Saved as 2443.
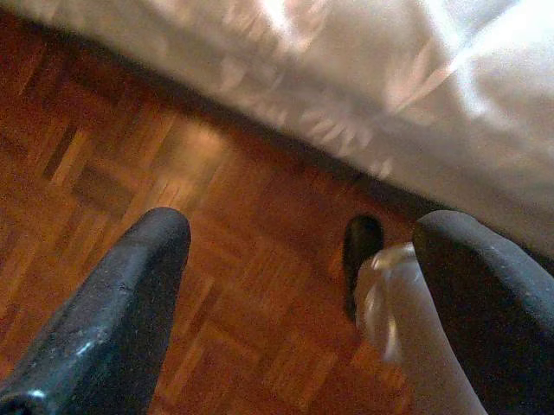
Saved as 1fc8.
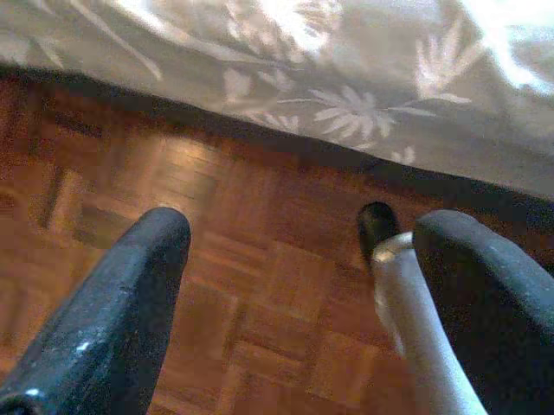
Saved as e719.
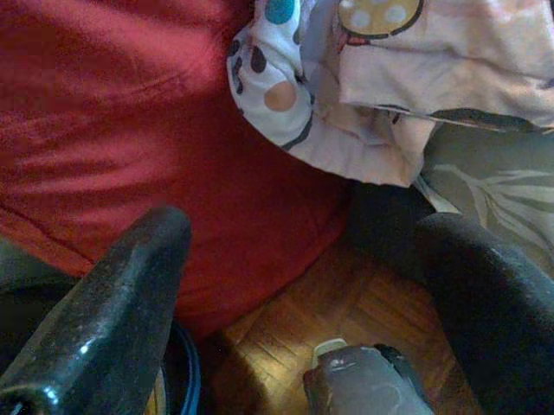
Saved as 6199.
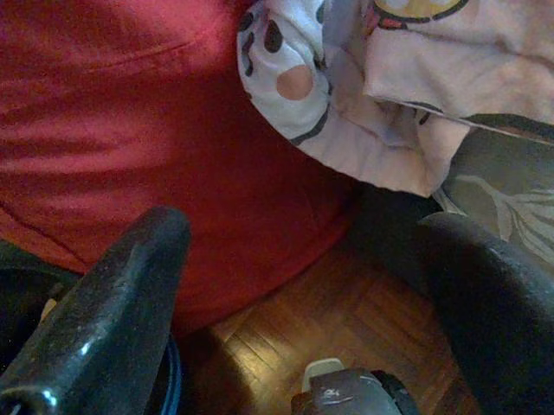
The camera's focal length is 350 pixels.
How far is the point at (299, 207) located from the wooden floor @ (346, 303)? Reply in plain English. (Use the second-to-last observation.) The actual distance between the point at (299, 207) and the wooden floor @ (346, 303) is close to 20.7 cm.
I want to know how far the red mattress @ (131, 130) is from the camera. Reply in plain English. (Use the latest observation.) The distance between the lens and the red mattress @ (131, 130) is 22.8 cm.
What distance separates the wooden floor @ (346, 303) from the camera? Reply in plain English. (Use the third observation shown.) Looking through the camera, the wooden floor @ (346, 303) is about 59.4 cm away.
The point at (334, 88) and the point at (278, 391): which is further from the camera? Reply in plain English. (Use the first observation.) Of the pair the point at (334, 88) and the point at (278, 391), the one farther out is the point at (278, 391).
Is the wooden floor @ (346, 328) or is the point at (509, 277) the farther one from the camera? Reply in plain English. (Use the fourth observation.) Between the point at (509, 277) and the wooden floor @ (346, 328), the one that lies farther from the camera is the wooden floor @ (346, 328).
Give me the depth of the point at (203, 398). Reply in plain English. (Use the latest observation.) The point at (203, 398) has a depth from the camera of 51.6 cm.
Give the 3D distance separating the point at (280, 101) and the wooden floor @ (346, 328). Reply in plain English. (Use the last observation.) Taking depth into account, the point at (280, 101) and the wooden floor @ (346, 328) are 41.9 cm apart.
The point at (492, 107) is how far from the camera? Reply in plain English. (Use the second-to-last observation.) From the look of it, the point at (492, 107) is 24.4 cm from the camera.
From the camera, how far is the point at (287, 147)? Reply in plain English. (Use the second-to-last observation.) Relative to the camera, the point at (287, 147) sits at a depth of 31.4 cm.
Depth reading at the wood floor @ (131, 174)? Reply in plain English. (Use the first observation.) The range from the camera to the wood floor @ (131, 174) is 71.3 cm.
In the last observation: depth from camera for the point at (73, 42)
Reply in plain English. The point at (73, 42) appears at a camera distance of 16.2 cm.
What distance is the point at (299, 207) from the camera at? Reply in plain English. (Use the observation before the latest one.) The z-distance from the camera to the point at (299, 207) is 50.1 cm.
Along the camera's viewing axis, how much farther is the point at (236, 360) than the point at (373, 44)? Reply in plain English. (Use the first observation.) Relative to the point at (373, 44), the point at (236, 360) is further back by 45.2 cm.
